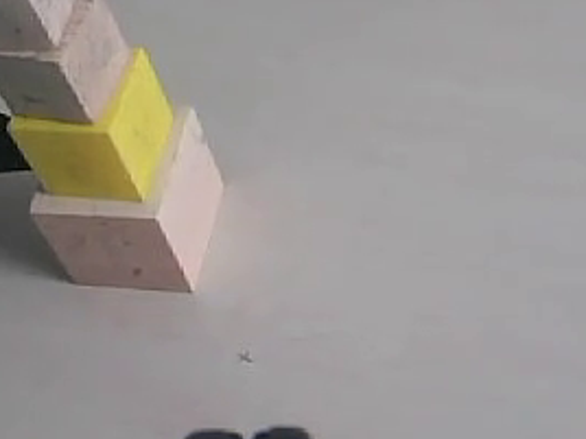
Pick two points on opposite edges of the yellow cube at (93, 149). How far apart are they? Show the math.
True size ≈ 8.0 cm
Endpoints: (39, 179), (169, 108)
Apparent size = √((169 - 39)² + (179 - 108)²) = 148 px
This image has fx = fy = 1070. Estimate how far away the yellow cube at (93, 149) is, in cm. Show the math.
Distance = focal length × true size / apparent size = 1070 × 8.0 / 148 = 57.8 cm
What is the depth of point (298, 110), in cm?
70.7
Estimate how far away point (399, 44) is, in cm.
71.9
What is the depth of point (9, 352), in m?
0.649
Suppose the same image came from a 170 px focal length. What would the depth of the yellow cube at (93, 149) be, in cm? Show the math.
Distance = focal length × true size / apparent size = 170 × 8.0 / 148 = 9.2 cm
